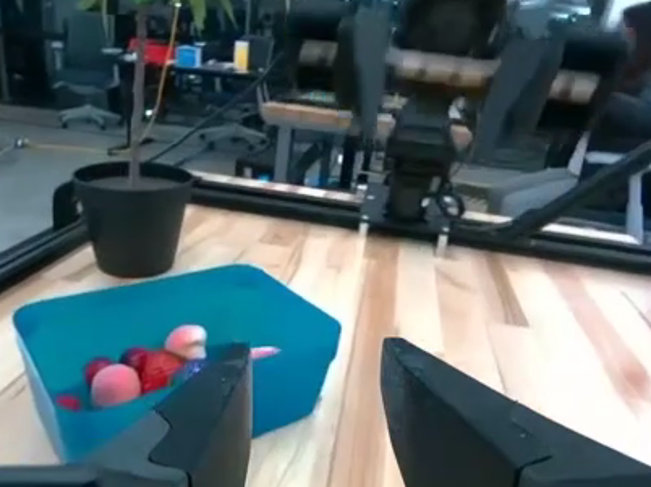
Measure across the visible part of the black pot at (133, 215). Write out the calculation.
True size ≈ 9.9 cm
Opposite edges: (83, 220), (182, 220)
Size in pixels = 182 − 83 = 99 px
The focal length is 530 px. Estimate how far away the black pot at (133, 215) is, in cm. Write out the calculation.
Depth = focal length × true size ÷ size in pixels = 530 × 9.9 ÷ 99 = 53.0 cm
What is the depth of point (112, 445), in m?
0.06
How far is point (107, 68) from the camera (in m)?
5.15
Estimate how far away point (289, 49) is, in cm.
32.2
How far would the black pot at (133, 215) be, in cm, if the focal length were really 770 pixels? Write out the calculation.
Depth = focal length × true size ÷ size in pixels = 770 × 9.9 ÷ 99 = 77.0 cm
